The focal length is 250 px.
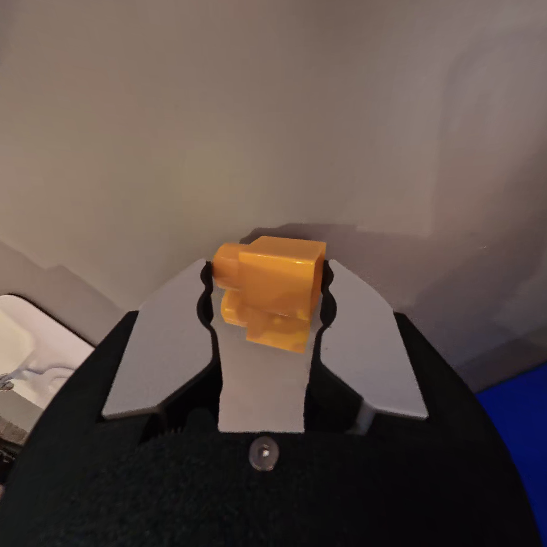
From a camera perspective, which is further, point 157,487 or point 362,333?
point 362,333

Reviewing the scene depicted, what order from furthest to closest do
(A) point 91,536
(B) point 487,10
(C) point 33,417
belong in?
1. (C) point 33,417
2. (B) point 487,10
3. (A) point 91,536

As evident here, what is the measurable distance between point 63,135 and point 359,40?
0.576ft

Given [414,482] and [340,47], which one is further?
[340,47]

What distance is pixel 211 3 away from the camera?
0.387ft

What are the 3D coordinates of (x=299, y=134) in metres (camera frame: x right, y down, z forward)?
(0.013, -0.073, 0.134)

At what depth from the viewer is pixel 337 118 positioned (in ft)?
0.42

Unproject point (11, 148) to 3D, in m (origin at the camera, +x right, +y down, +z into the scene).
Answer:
(-0.176, -0.084, 0.166)

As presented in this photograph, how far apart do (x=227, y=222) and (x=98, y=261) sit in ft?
0.38

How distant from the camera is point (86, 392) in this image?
0.204 ft

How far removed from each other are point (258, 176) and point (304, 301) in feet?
0.26

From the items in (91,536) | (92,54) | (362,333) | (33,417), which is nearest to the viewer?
(91,536)

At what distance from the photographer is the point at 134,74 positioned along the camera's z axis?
135 millimetres

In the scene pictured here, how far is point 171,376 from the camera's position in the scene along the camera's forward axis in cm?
6.6

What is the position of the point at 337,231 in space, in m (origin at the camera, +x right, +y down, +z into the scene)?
(0.038, -0.025, 0.153)

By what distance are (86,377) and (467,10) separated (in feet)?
0.62

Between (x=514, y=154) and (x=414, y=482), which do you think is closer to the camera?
(x=414, y=482)

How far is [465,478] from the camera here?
0.05m

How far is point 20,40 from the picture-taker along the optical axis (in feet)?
0.45

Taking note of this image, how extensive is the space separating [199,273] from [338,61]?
117 millimetres

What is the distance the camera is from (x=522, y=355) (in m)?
0.16

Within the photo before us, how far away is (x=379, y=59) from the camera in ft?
0.38

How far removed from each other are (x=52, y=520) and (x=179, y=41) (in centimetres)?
18.0
